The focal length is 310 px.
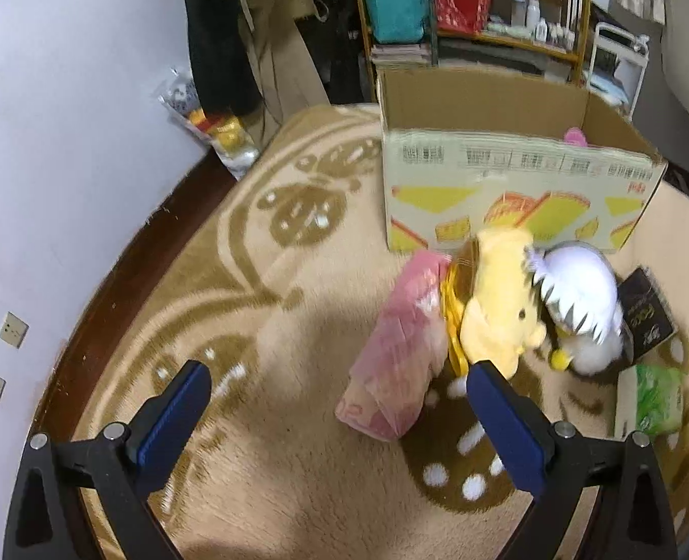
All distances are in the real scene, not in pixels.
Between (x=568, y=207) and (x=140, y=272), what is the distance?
1.153 meters

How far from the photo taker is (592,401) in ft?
0.560

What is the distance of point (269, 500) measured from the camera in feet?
0.549

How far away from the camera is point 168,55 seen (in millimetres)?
719

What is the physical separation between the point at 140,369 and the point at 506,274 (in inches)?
12.43

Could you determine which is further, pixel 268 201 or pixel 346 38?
pixel 346 38

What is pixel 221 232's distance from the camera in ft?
1.077

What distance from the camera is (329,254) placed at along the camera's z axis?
0.272m

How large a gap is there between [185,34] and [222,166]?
572mm

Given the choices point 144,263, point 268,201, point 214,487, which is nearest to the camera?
point 214,487

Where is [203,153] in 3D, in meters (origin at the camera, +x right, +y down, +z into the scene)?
(-0.548, -0.492, 1.067)

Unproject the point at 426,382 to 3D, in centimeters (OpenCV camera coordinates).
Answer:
(5.1, 6.3, 18.2)

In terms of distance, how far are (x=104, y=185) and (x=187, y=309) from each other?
2.664ft

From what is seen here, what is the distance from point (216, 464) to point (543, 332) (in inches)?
9.61

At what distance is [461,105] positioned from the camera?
10.51 inches

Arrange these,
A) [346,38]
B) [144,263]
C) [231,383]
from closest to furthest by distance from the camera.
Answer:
[231,383], [346,38], [144,263]

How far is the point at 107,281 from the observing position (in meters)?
0.821

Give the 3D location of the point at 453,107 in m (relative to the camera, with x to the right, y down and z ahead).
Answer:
(0.112, -0.175, 0.270)

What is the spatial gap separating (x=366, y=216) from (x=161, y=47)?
101.1 centimetres

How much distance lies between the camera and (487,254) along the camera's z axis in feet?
0.627

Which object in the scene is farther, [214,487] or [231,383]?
[231,383]

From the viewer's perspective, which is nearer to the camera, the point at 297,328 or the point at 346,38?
the point at 297,328

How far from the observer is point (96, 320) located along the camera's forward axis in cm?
79.5
